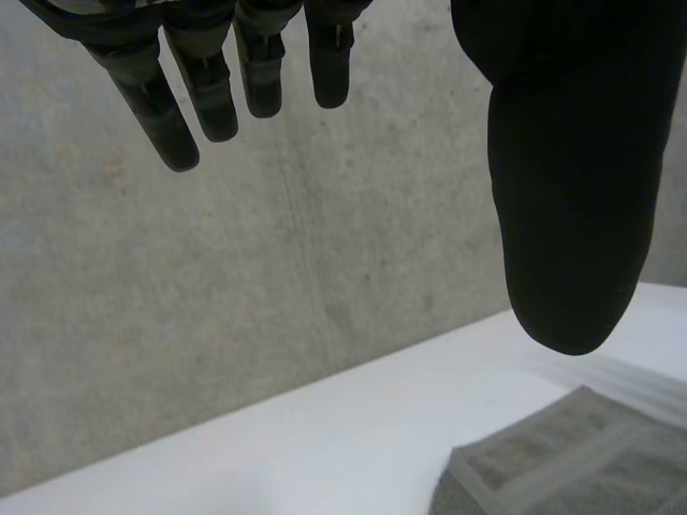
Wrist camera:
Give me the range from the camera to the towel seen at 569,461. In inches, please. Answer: Around 15.9 inches.
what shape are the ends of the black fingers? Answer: The fingertips are rounded.
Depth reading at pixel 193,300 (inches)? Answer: Around 25.6 inches.
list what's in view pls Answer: Black gripper fingers, a white surface, a grey cloth with a lighter stripe, and a grey wall.
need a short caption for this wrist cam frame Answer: Black robot fingers hang over a white surface with a grey cloth on it, next to a grey wall.
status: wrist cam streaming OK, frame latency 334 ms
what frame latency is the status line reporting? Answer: It reports a frame latency of 334 ms.
